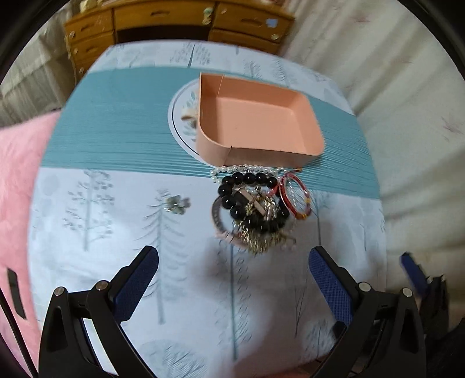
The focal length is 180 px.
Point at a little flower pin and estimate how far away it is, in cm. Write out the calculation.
Pixel: (176, 204)
Edges: (174, 213), (180, 195)
Apparent size = √((180 - 174)² + (213 - 195)²) = 19 px
Real size ≈ 2.3 cm
Depth = focal length · real size / apparent size = 180 · 2.3 / 19 = 21.8 cm
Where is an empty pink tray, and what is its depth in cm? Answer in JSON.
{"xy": [259, 128], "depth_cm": 26.0}
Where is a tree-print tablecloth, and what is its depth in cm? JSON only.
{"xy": [102, 262], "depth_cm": 16.2}
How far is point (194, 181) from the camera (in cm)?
21.6
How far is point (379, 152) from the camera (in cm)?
30.1
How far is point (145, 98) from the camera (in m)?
0.23
